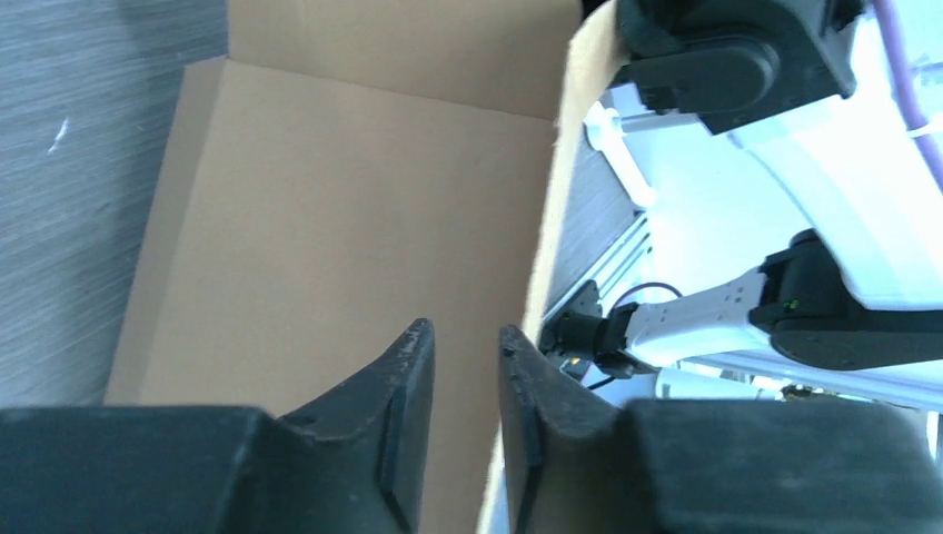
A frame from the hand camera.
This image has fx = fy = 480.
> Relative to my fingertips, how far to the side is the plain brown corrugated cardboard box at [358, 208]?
left 53 millimeters
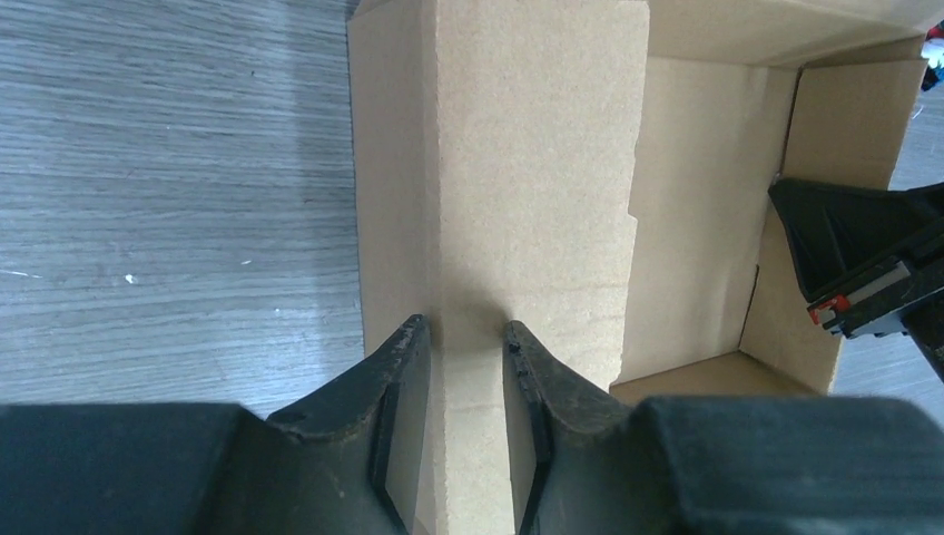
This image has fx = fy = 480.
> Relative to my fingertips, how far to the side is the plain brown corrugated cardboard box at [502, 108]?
right 10 millimeters
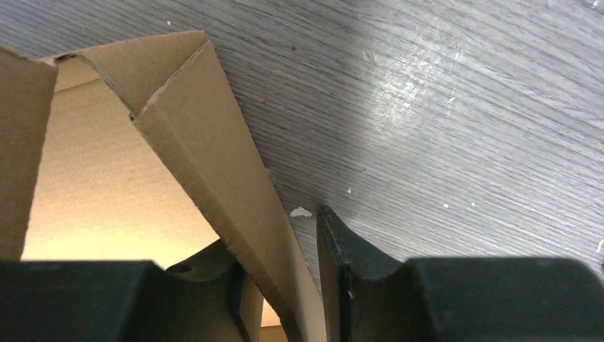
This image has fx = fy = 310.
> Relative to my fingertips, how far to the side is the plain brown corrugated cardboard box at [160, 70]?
left 30 millimeters
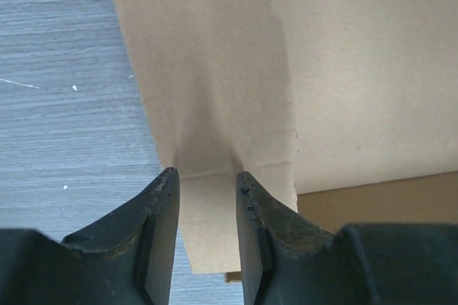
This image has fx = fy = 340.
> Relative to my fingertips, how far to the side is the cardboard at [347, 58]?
right 81 millimeters
